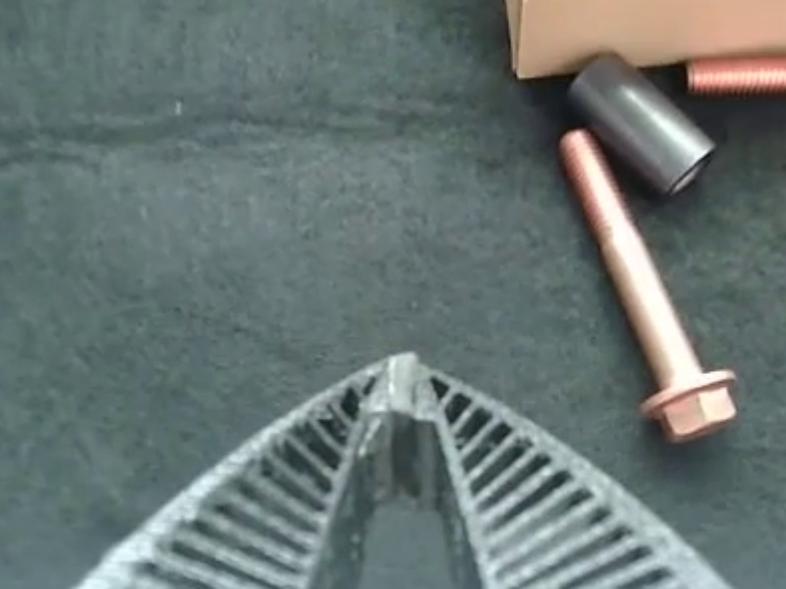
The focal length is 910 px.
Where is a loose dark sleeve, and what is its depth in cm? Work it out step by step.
Pixel: (645, 124)
Endpoints: (582, 67), (693, 179)
Span in pixels = √((693 − 582)² + (179 − 67)²) = 158 px
Physical span ≈ 3.9 cm
Depth = focal length × physical span ÷ span in pixels = 910 × 3.9 ÷ 158 = 22.5 cm
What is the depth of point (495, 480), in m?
0.101
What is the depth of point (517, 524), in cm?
9.3
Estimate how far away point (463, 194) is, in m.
0.232
